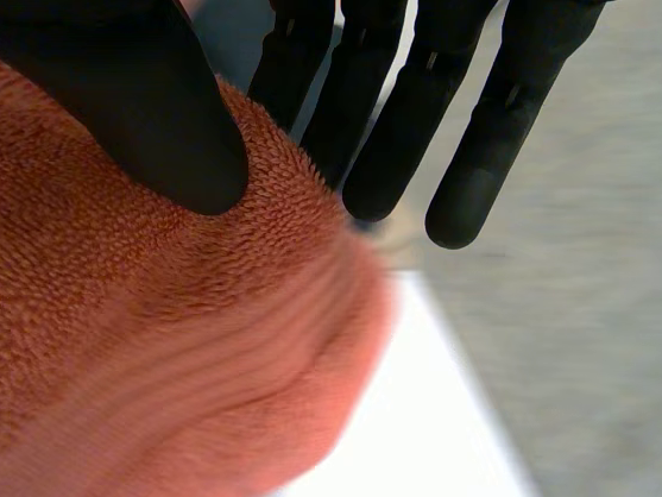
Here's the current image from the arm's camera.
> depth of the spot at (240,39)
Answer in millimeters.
338 mm
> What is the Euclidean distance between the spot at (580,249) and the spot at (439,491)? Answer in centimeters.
34.5 cm
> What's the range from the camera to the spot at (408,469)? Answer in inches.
12.2 in
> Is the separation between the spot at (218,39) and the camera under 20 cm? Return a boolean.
false
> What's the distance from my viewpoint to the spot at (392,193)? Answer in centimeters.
14.9 cm
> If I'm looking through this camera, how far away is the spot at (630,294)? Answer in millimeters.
500 mm
